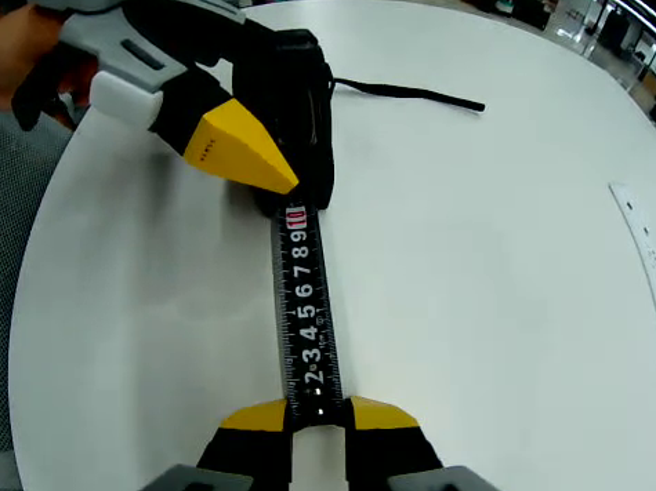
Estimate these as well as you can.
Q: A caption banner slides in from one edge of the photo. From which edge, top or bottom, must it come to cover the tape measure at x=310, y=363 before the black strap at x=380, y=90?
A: bottom
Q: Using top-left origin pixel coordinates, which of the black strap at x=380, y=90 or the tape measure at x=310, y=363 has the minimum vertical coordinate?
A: the black strap
